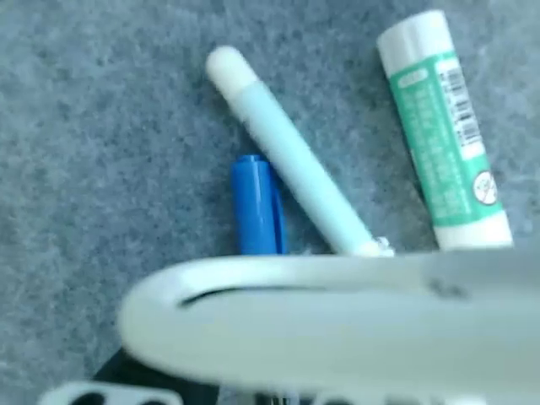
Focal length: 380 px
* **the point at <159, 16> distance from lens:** 11.8 centimeters
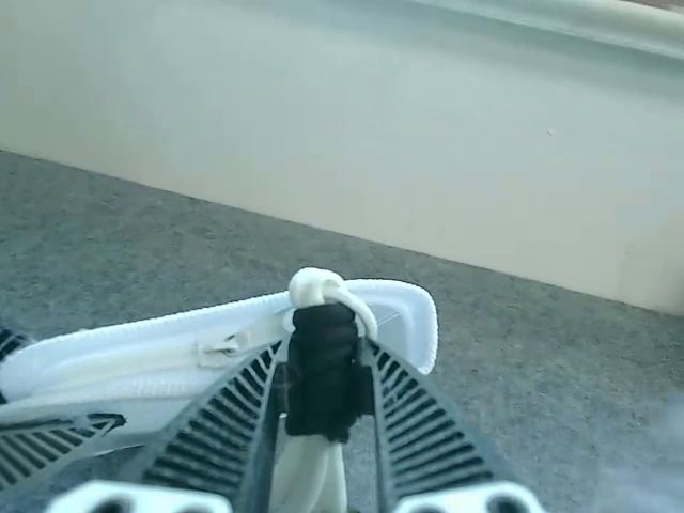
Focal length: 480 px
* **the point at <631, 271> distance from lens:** 53.7 centimeters
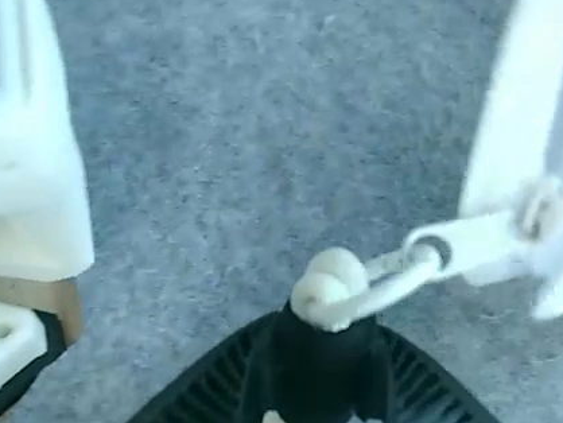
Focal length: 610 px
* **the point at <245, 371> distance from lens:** 11.1 centimeters
